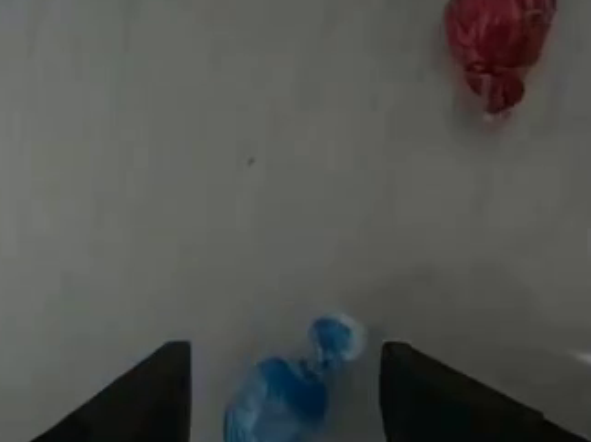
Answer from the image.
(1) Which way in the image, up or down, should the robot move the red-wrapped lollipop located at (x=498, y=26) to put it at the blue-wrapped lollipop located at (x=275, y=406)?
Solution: down
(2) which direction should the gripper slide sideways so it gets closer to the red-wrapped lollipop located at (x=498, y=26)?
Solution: right
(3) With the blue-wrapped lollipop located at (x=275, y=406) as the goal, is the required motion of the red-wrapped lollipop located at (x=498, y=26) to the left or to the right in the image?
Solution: left
